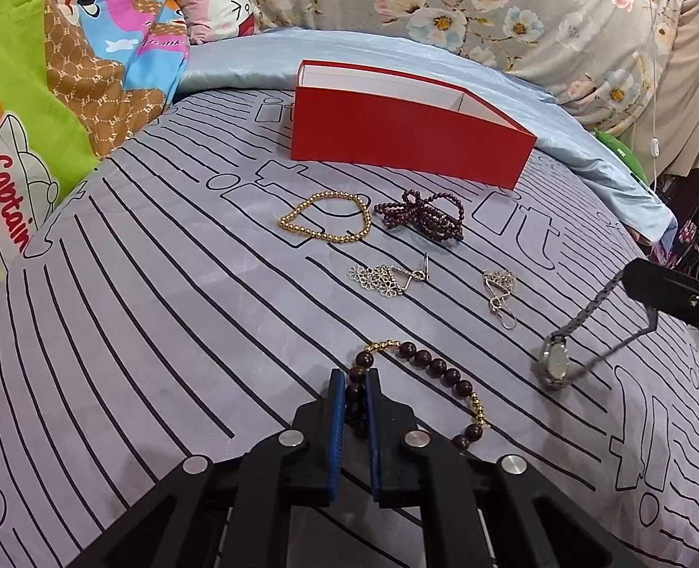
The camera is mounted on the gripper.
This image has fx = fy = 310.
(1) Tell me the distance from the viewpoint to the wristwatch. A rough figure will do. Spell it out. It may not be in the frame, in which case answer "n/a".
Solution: one hundred forty-five millimetres
